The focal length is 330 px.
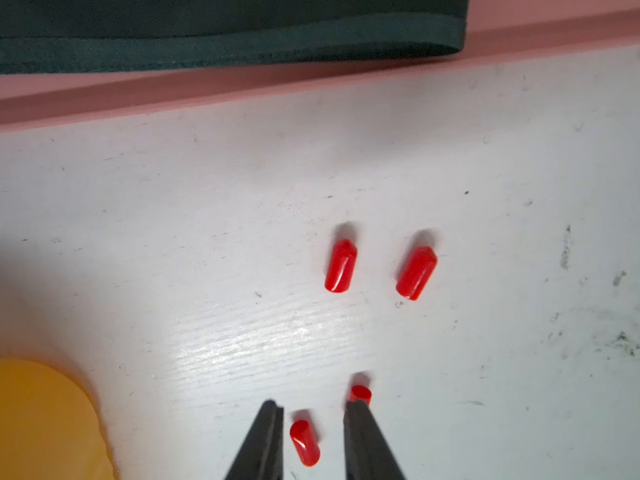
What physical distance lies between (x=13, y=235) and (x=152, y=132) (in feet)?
0.28

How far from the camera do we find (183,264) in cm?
15.9

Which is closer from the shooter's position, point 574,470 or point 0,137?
point 0,137

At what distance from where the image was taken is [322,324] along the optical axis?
0.17 metres

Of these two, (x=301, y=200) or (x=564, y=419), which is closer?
(x=301, y=200)

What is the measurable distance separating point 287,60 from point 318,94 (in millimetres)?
18

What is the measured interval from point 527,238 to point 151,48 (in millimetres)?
182

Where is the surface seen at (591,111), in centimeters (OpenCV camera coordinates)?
(11.6, -5.2, 14.4)

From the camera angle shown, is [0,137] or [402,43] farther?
[0,137]

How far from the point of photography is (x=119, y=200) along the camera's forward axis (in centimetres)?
14.8

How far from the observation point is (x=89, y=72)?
5.05 inches

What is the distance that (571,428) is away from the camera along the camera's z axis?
19.9 centimetres

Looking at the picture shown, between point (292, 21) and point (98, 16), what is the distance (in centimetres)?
7.5

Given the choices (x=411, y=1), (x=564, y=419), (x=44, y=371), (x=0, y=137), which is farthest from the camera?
(x=564, y=419)

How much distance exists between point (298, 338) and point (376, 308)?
0.04 metres

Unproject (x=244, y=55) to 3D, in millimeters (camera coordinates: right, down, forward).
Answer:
(-30, -67, 125)

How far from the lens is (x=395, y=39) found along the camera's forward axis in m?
0.12

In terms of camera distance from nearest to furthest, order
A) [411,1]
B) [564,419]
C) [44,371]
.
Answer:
1. [411,1]
2. [44,371]
3. [564,419]

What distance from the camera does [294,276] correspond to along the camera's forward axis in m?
0.16

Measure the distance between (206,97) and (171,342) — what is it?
0.381 feet

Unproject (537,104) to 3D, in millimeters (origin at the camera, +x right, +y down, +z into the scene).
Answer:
(93, -54, 142)

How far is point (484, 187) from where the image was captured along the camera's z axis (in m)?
0.15

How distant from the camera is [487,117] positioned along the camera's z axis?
0.470 ft
